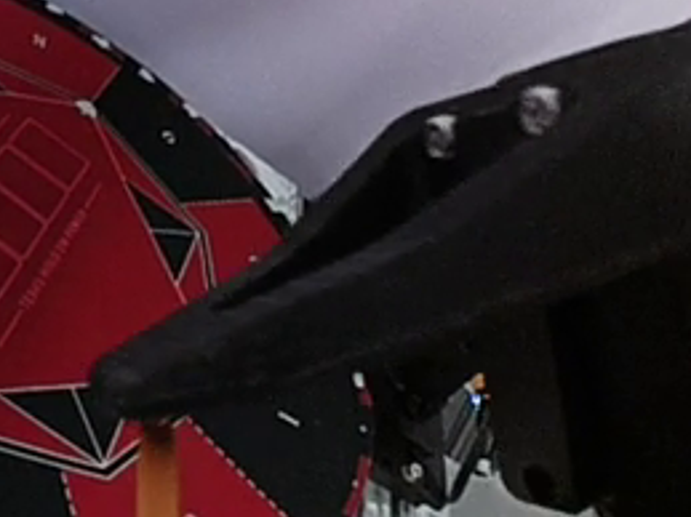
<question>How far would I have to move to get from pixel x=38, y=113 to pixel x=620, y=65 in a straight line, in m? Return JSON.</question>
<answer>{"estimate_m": 0.48}</answer>
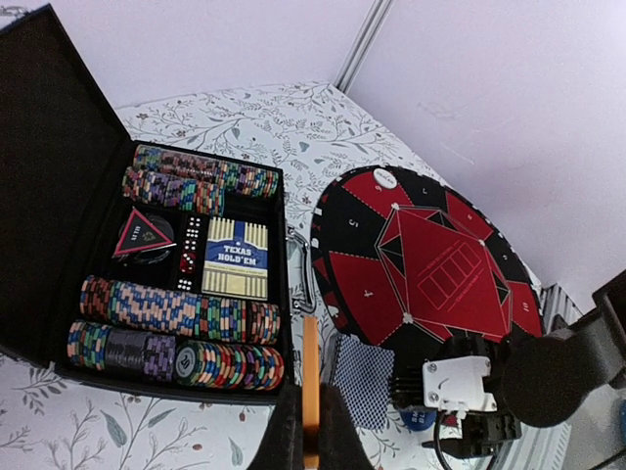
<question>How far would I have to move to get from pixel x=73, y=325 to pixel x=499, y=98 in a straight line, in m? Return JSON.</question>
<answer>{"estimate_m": 0.78}</answer>
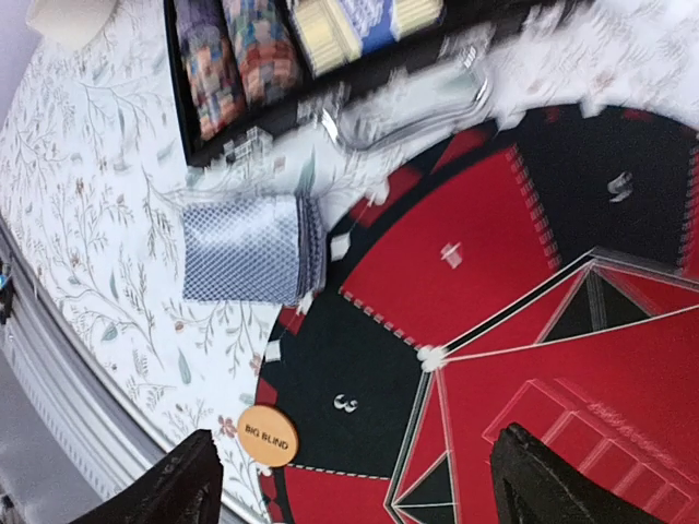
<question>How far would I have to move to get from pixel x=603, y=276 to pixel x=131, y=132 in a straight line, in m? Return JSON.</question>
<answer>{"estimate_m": 0.39}</answer>
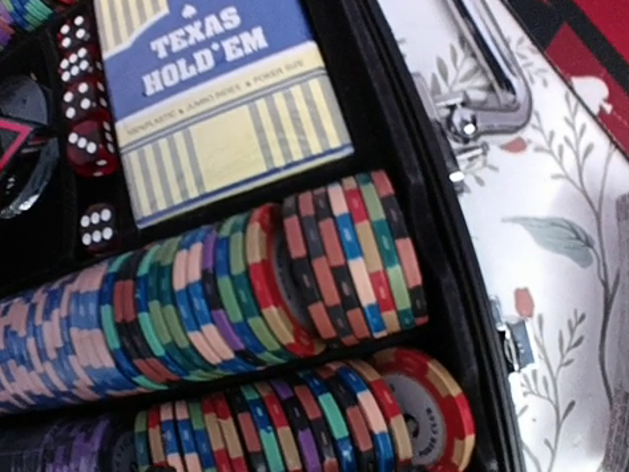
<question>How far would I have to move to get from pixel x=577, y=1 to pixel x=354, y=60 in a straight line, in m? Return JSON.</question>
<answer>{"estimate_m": 0.10}</answer>
